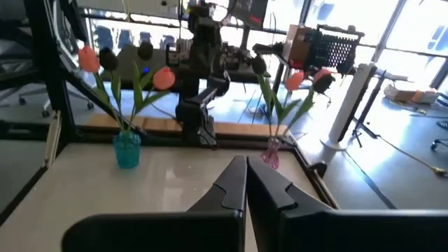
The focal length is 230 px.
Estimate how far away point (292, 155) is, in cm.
79.7
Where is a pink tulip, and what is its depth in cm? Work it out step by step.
Location: (164, 78)
Endpoints: (154, 86), (172, 72)
Size in the image = sqrt((172 - 154)^2 + (86 - 72)^2) = 23 px
Real size ≈ 4.5 cm
Depth = focal length * real size / size in the image = 230 * 4.5 / 23 = 45.0 cm
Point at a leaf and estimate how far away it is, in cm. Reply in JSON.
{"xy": [159, 94], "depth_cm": 49.4}
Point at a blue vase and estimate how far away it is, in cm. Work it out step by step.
Location: (127, 141)
Endpoints: (115, 150), (139, 150)
Size in the image = 139 - 115 = 24 px
Real size ≈ 6.1 cm
Depth = focal length * real size / size in the image = 230 * 6.1 / 24 = 58.5 cm
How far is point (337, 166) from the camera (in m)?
2.233
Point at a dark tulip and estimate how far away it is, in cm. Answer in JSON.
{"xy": [108, 58], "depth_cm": 42.5}
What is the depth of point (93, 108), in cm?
229.8
